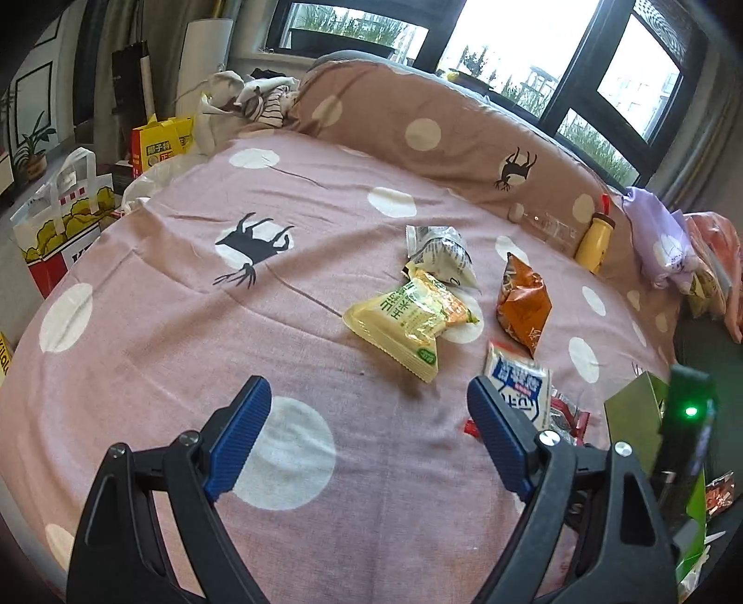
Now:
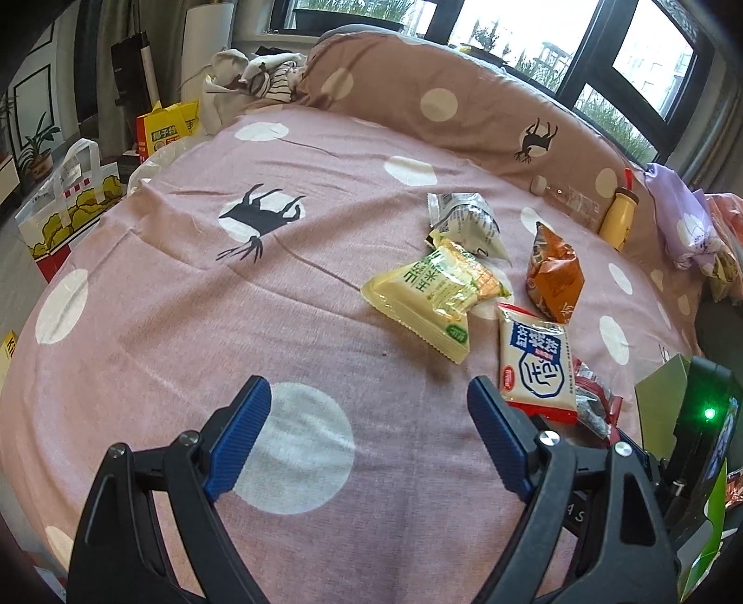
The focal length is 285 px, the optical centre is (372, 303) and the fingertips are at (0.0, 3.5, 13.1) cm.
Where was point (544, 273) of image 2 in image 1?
[511, 301]
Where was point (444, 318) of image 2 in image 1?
[415, 342]
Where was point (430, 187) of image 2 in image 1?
[410, 218]
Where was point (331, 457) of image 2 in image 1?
[315, 461]
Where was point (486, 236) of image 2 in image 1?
[458, 267]
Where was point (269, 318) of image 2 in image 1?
[261, 339]
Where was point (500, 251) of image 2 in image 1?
[471, 280]
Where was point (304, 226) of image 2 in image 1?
[293, 256]
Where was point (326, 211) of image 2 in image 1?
[313, 242]
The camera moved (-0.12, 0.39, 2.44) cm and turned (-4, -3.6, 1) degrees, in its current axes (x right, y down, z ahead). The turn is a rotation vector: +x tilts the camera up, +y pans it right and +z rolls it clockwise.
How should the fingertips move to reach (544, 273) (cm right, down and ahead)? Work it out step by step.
Same point in image 1: (511, 301)
Lens distortion: too large to triangulate
Depth by eye ≈ 19.9 cm
Right of the camera ≈ 13.9 cm
Down from the camera ≈ -2.4 cm
Offset = (right, down, depth) - fingertips = (13.9, -2.4, 19.9) - (0.0, 3.5, 13.1) = (13.9, -5.9, 6.8) cm
Between the fingers? no
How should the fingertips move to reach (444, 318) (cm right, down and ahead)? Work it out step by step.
Same point in image 1: (415, 342)
Lens distortion: too large to triangulate
Depth by eye ≈ 17.0 cm
Right of the camera = (x - centre x) · depth / focal length = (444 - 372) · 17.0 / 285 = 4.3 cm
Down from the camera = (y - centre y) · depth / focal length = (318 - 303) · 17.0 / 285 = 0.9 cm
Offset = (right, down, depth) - fingertips = (4.3, 0.9, 17.0) - (0.0, 3.5, 13.1) = (4.3, -2.6, 3.9) cm
Between the fingers? no
